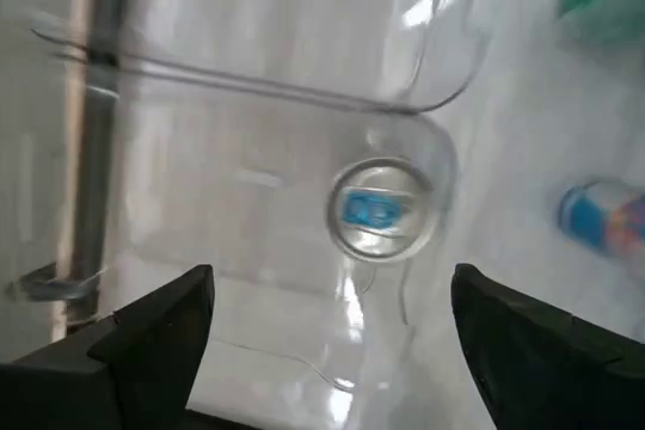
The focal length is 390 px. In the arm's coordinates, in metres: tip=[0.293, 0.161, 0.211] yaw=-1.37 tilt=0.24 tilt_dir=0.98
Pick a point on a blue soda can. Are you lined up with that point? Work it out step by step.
Blue soda can: pixel (619, 216)
Spot straight below the gripper: (356, 194)
Error right in the picture ≈ 0.166 m
Error up in the picture ≈ -0.004 m
Picture right, in the arm's axes = (cos(yaw), sin(yaw)) = (cos(-1.37), sin(-1.37)) = (0.199, -0.980)
Picture up, in the arm's axes = (-sin(yaw), cos(yaw)) = (0.980, 0.199)
Move = error right × picture right + error up × picture up = 0.166 × (0.199, -0.980) + (-0.004) × (0.980, 0.199) = (0.029, -0.163) m
Target = tip + move = (0.293, 0.161) + (0.029, -0.163) = (0.322, -0.002) m
Distance to move = √(0.029² + (-0.163)²) = 0.166 m
Lined up (within 0.02 m)? 0.166 ≥ 0.02, so no
